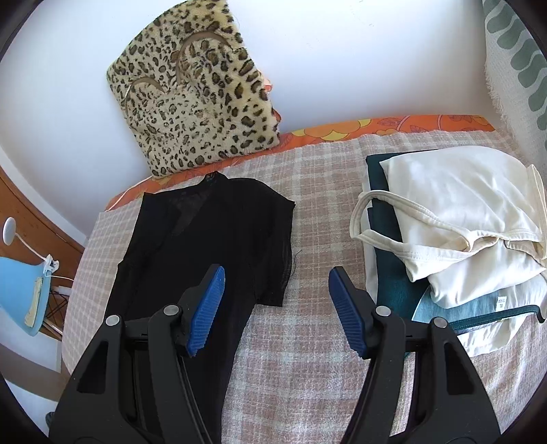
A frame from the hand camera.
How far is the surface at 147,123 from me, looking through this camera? 390 millimetres
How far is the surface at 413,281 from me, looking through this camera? 114 millimetres
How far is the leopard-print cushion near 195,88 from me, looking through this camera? 330 millimetres
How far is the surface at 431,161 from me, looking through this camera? 156 millimetres
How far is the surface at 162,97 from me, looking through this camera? 350 millimetres
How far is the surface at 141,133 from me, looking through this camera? 414 millimetres
